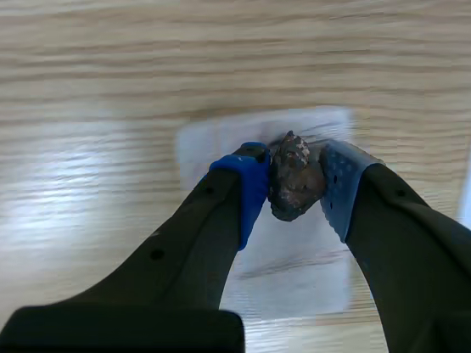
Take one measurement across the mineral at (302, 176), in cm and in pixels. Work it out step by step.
True span ≈ 2.3 cm
Edge pixels: (270, 175), (324, 178)
Apparent span = √((324 - 270)² + (178 - 175)²) = 54 px
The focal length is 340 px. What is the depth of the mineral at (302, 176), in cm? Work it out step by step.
Depth = focal length · true span / apparent span = 340 · 2.3 / 54 = 14.5 cm
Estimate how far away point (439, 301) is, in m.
0.081
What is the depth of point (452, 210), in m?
0.146
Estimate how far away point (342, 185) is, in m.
0.130
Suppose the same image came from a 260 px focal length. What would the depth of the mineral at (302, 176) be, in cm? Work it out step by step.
Depth = focal length · true span / apparent span = 260 · 2.3 / 54 = 11.1 cm
